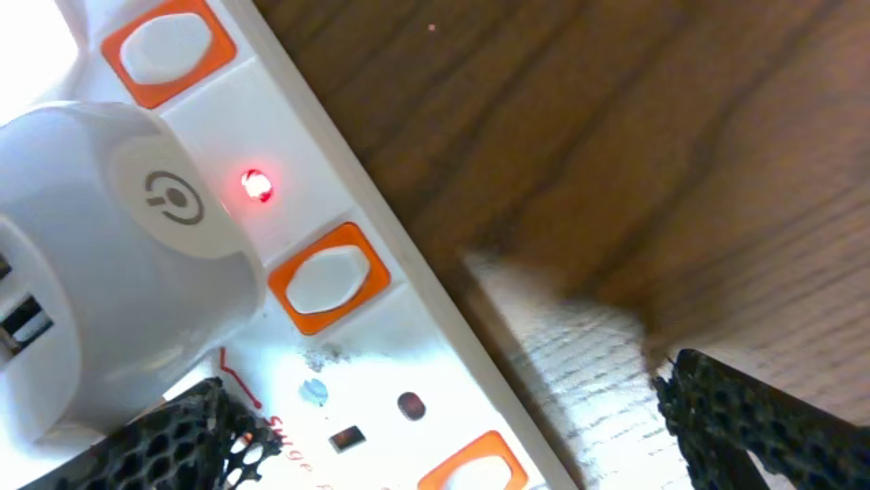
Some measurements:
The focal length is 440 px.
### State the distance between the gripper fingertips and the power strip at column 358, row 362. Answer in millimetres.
18 millimetres

